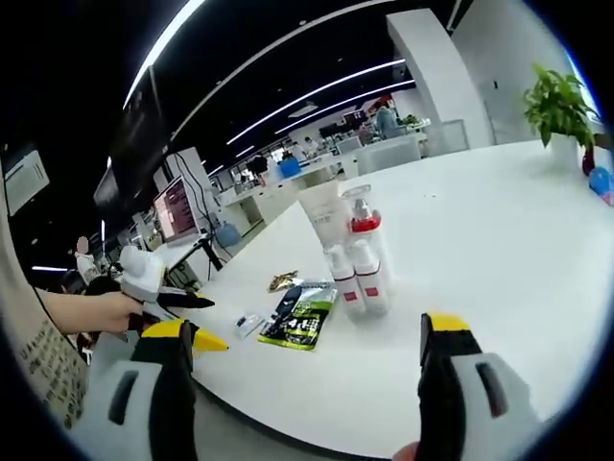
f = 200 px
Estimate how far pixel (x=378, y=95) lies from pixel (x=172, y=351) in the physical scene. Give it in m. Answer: 6.071 m
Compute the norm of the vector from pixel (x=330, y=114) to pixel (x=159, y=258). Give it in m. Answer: 5.631 m
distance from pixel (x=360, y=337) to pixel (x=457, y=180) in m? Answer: 0.612 m
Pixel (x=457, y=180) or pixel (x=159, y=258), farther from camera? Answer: Pixel (x=457, y=180)
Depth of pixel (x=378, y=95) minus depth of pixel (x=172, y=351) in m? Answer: 4.307 m
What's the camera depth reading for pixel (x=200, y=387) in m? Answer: 0.224 m
